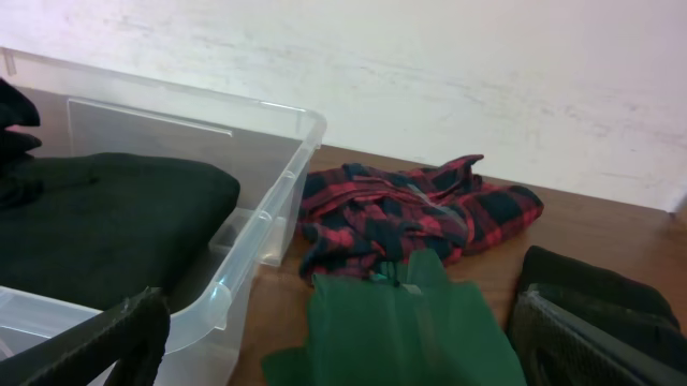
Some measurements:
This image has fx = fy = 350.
Which object has the greater depth, the green garment near [403, 321] or the red plaid shirt near [418, 214]?
Answer: the red plaid shirt
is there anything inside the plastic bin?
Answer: yes, some dark fabric
Can you estimate how far the spot at [94, 46] is from the spot at [199, 208]?
Answer: 51 cm
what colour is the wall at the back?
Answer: the wall is white.
Estimate how far the red plaid shirt near [418, 214] lies from the green garment near [403, 321] in the physical scene.
Answer: 16 cm
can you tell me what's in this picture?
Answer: a clear plastic bin with dark fabric inside sits on a brown wooden surface beside a few folded or crumpled clothes, with a gripper's fingers poking in at the bottom.
What distance separates the spot at [283, 124] from the camera?
Answer: 35 cm
